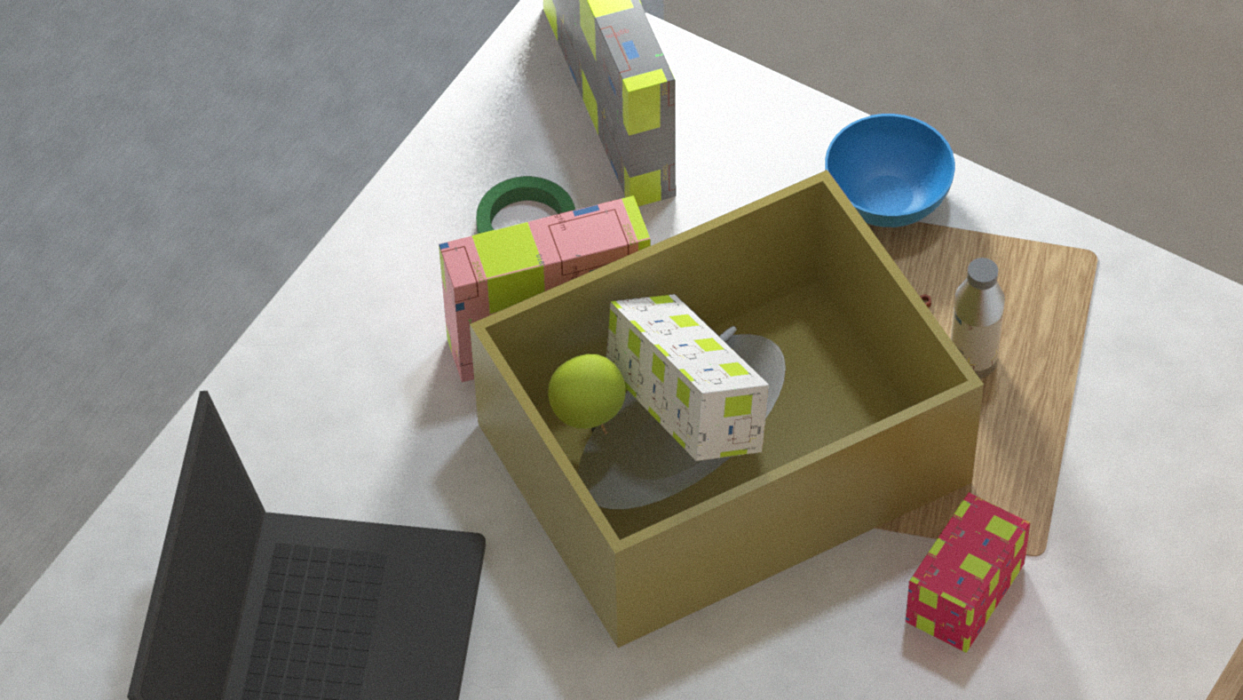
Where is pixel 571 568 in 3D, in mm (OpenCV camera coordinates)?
(-49, 214, 3502)

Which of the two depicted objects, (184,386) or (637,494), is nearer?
(637,494)

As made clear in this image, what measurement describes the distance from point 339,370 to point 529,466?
277 millimetres

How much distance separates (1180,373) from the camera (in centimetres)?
364.2

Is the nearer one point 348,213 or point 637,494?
point 637,494

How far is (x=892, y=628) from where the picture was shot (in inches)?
136.64

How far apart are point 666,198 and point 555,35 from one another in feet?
0.842

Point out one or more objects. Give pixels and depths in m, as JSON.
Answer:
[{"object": "bowl", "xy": [891, 168], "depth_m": 3.794}, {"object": "box", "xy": [967, 572], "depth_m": 3.415}]

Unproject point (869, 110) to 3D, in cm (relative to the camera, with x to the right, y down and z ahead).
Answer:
(29.8, -28.7, 429.9)

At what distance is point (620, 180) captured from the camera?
3.787m

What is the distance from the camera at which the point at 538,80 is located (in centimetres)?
388.2

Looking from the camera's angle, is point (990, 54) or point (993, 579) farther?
point (990, 54)

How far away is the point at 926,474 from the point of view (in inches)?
138.03

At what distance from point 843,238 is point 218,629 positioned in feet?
2.415

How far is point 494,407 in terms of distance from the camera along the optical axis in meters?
3.524

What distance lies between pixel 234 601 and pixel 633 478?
405mm

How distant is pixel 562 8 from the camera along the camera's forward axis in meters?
3.833

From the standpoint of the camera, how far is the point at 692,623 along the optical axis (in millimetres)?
3477
